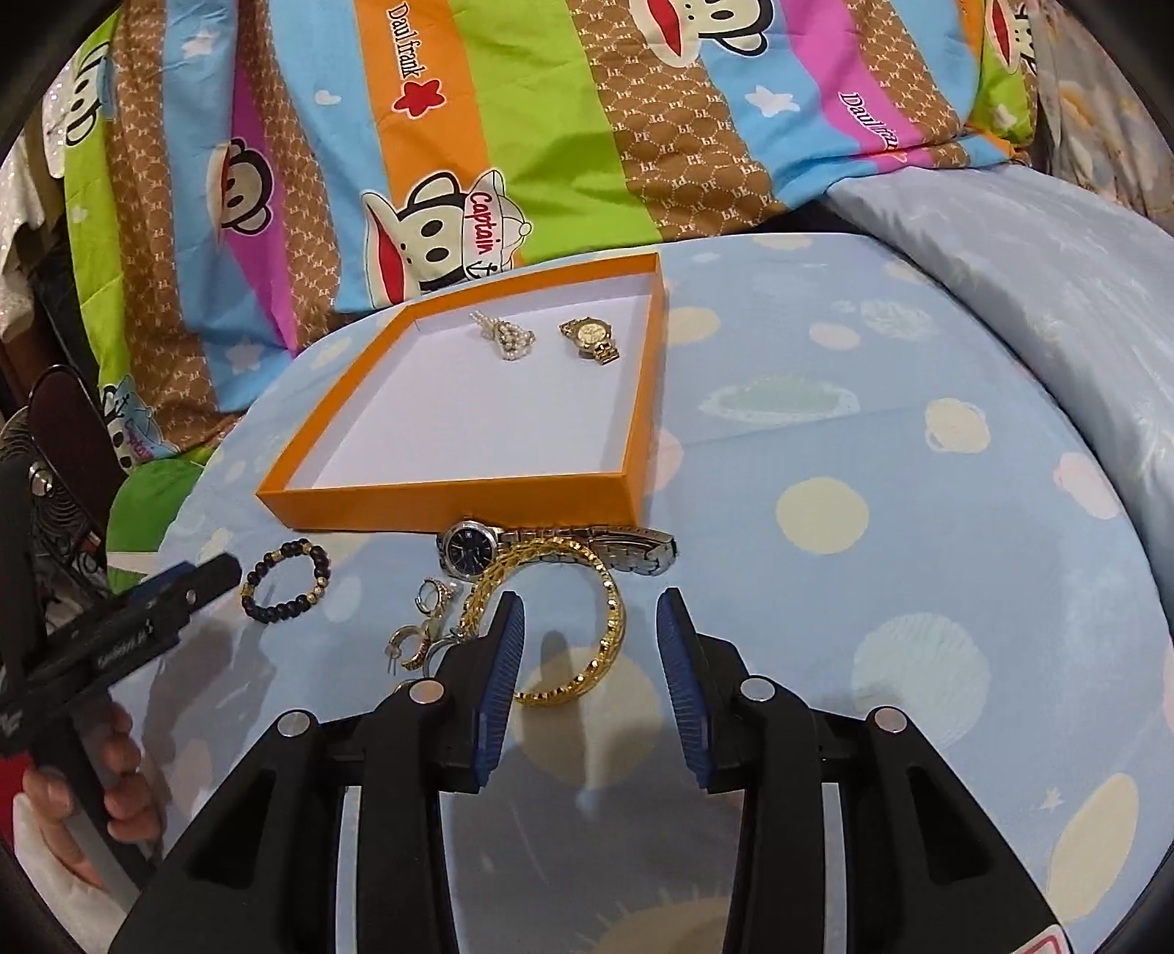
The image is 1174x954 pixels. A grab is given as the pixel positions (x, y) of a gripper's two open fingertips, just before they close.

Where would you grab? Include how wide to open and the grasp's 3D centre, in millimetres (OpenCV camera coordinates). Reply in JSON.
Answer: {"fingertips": [[564, 368], [609, 320]], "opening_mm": 54, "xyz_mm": [-1, -89, 259]}

